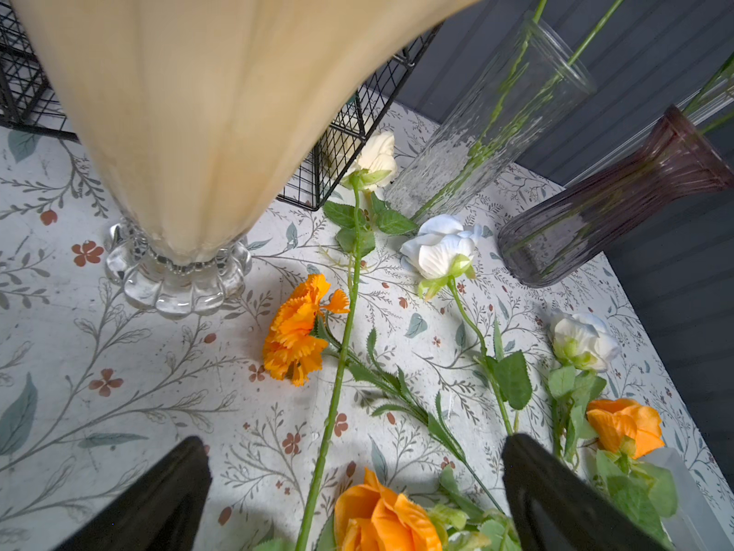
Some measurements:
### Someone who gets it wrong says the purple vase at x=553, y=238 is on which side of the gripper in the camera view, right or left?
left

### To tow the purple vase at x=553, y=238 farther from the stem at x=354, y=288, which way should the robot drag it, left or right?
right

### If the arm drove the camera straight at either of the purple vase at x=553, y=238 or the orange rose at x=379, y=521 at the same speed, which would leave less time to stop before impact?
the orange rose

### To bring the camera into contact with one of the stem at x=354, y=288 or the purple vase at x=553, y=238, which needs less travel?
the stem

